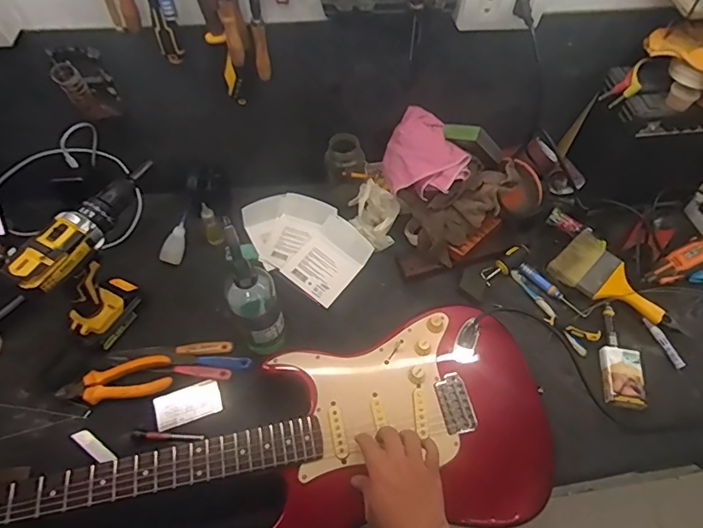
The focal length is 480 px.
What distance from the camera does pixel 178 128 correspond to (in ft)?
2.597

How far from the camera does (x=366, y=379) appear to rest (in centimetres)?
68.2

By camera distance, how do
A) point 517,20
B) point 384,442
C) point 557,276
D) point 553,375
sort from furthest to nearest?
1. point 557,276
2. point 553,375
3. point 517,20
4. point 384,442

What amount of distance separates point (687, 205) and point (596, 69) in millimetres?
346

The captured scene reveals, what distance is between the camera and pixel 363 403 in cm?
66.2

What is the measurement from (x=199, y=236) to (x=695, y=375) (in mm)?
851

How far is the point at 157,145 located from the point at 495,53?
1.885 feet

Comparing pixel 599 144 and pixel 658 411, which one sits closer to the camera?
pixel 658 411

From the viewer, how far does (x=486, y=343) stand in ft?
2.406

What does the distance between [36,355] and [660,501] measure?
4.970 ft

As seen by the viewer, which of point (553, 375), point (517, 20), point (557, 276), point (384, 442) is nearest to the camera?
point (384, 442)

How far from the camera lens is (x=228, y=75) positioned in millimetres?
703

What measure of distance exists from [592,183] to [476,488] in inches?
22.35

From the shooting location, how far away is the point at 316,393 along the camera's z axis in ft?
2.203

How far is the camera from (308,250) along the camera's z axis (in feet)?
2.705

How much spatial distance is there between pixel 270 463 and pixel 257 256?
353 millimetres

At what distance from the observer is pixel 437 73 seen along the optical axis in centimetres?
77.8

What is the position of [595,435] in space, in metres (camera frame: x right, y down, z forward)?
(0.367, 0.256, 0.697)

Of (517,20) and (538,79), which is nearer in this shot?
(517,20)

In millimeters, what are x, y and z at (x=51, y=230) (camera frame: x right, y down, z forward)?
(-371, -42, 626)

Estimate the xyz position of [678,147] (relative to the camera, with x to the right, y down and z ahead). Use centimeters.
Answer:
(57.5, -20.6, 80.6)

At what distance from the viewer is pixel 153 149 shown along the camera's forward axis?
0.823 m
